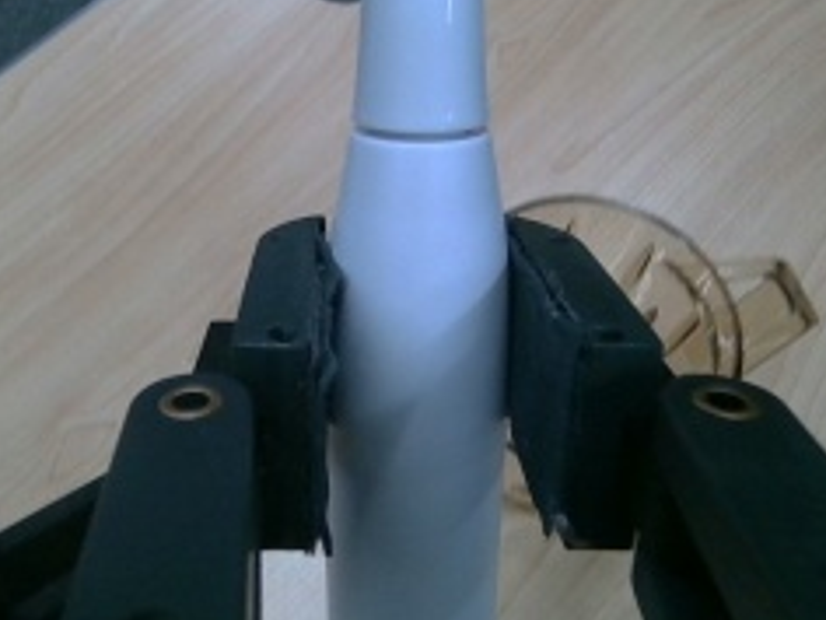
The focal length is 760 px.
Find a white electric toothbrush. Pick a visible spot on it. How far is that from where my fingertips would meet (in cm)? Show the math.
Where the fingertips would meet: pixel (401, 289), depth ≈ 11.4 cm
White electric toothbrush: pixel (421, 222), depth ≈ 8.9 cm
Ahead = object depth - fingertip depth = 8.9 - 11.4 = -2.5 cm
Right of the fingertips ≈ 0.0 cm
Down from the fingertips ≈ -0.9 cm
Total distance = sqrt(ahead^2 + right^2 + down^2) = sqrt((-2.5)^2 + 0.0^2 + (-0.9)^2) = 2.7 cm
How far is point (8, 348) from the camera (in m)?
0.319
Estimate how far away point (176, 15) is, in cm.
39.5
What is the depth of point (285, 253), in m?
0.096
